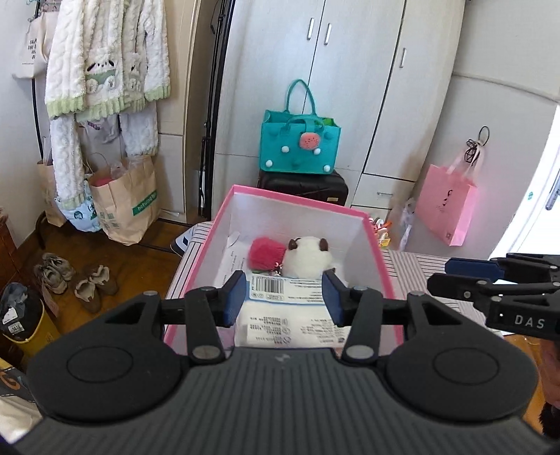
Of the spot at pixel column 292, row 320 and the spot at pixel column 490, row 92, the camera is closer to the spot at pixel column 292, row 320.
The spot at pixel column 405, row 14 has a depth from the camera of 79.2 cm.
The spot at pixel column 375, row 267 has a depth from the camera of 30.8 cm.
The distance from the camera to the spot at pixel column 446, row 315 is 7.2 cm.
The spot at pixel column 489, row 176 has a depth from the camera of 77.2 cm.
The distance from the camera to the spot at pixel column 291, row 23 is 82.3 cm.
